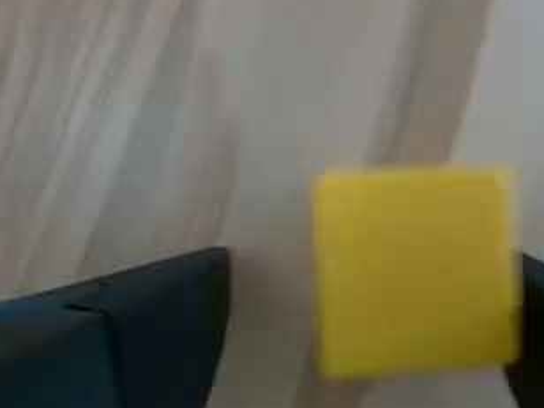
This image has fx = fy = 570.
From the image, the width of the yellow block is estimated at 3.1cm.
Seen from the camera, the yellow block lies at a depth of 8.9cm.
